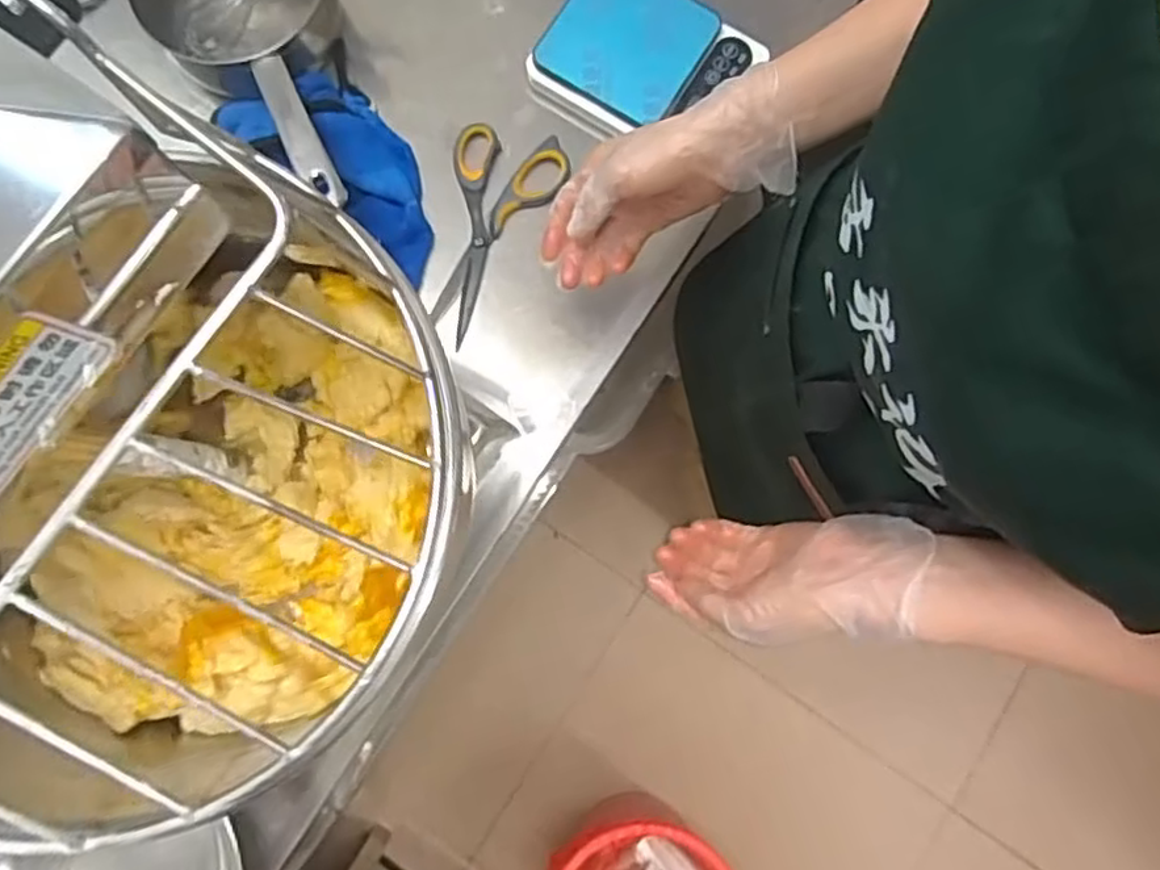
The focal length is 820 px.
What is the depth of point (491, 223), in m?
0.683
